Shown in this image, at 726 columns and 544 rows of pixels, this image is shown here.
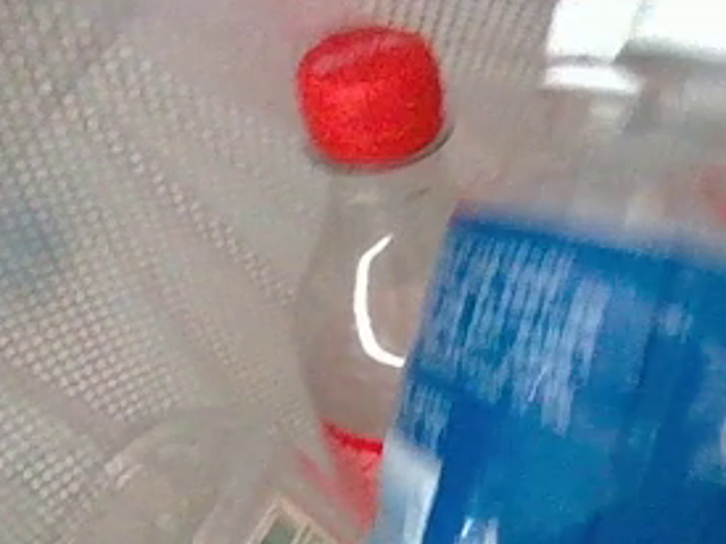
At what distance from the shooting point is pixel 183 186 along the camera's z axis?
0.778ft

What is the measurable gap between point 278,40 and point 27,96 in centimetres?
5.1

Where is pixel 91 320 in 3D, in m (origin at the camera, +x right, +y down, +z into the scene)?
(-0.061, 0.011, 0.239)

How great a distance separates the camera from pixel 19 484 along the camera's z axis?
0.237 m

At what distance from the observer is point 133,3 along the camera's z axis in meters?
0.207

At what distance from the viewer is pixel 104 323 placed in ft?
0.788

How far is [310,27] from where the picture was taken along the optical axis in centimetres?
21.8

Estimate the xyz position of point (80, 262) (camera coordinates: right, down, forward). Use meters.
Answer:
(-0.062, -0.002, 0.234)

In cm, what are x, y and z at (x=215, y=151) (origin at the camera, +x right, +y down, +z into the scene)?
(-3.2, -2.6, 23.6)

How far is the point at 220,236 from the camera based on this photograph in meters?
0.244

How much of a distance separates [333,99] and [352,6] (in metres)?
0.019

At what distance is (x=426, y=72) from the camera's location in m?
0.212

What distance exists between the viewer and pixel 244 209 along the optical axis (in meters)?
0.244

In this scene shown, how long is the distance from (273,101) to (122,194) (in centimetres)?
3.8

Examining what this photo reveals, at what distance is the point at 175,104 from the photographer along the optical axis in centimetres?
22.7
